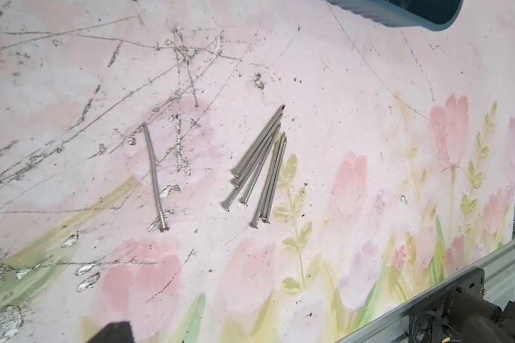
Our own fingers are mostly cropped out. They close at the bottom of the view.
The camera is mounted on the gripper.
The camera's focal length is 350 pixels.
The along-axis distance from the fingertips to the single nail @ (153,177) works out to 15.0 centimetres.
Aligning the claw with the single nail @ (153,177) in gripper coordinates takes 10.2 centimetres to the left and 4.4 centimetres down.
